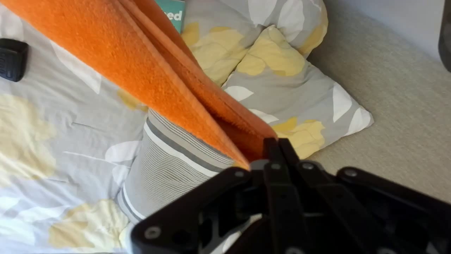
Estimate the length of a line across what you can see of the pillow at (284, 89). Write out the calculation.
Actual span ≈ 38.7 cm
Endpoints: (246, 54), (338, 138)
Span in the image = √((338 - 246)² + (138 - 54)²) = 125 px
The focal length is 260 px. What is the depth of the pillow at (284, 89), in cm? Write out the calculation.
Distance = focal length × actual span / span in the image = 260 × 38.7 / 125 = 80.5 cm
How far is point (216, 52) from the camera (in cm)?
75.7
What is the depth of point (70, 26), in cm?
17.4
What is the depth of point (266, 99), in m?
0.758
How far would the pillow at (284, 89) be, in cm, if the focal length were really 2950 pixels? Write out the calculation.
Distance = focal length × actual span / span in the image = 2950 × 38.7 / 125 = 913.3 cm
